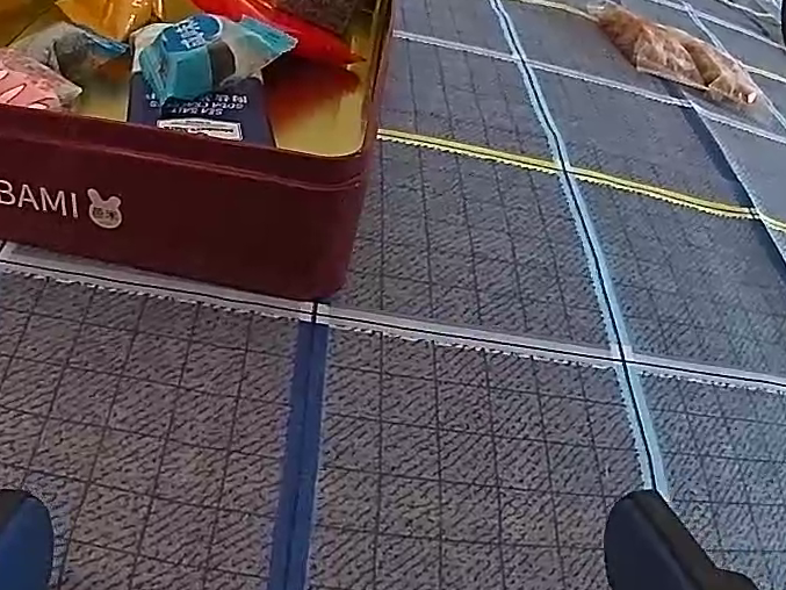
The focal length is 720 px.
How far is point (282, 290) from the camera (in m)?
0.218
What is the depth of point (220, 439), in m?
0.182
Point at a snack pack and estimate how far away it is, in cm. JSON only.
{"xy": [195, 55], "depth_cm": 24.5}
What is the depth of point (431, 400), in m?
0.202
